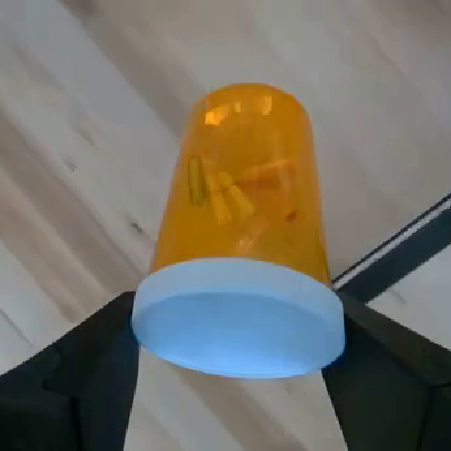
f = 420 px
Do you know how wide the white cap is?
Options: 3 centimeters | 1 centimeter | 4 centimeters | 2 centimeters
4 centimeters
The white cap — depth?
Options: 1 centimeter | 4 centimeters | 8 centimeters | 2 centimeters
8 centimeters
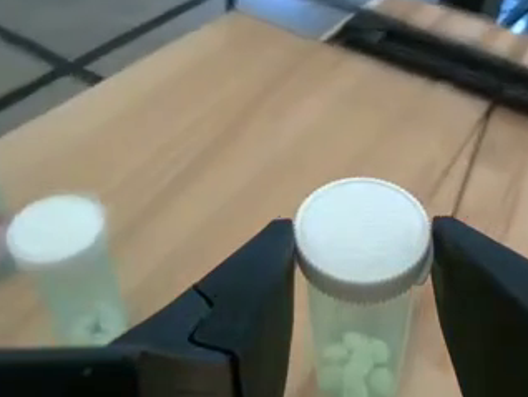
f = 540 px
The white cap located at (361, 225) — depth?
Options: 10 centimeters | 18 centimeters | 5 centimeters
10 centimeters
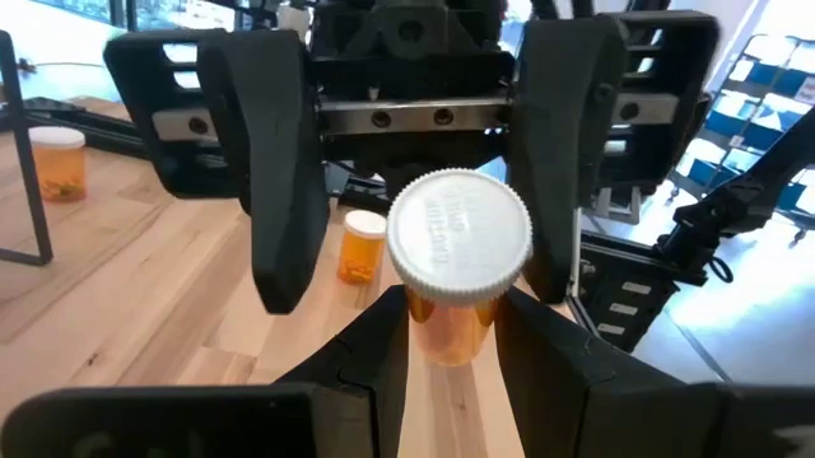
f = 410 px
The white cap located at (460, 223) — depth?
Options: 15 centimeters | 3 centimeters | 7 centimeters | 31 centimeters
7 centimeters
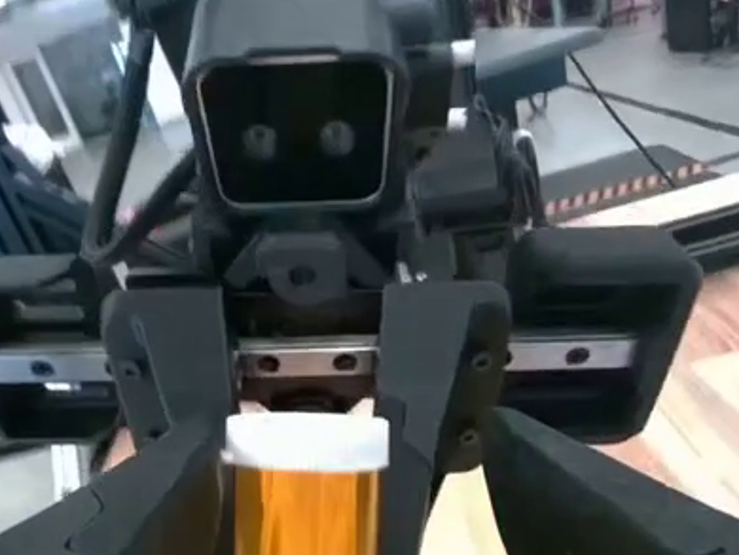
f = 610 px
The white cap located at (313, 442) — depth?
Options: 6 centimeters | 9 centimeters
9 centimeters
